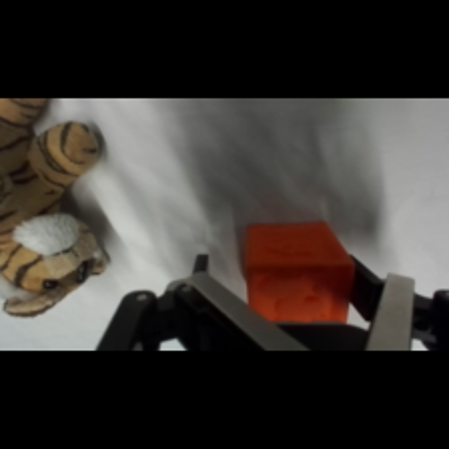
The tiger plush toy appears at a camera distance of 13.0 centimeters.
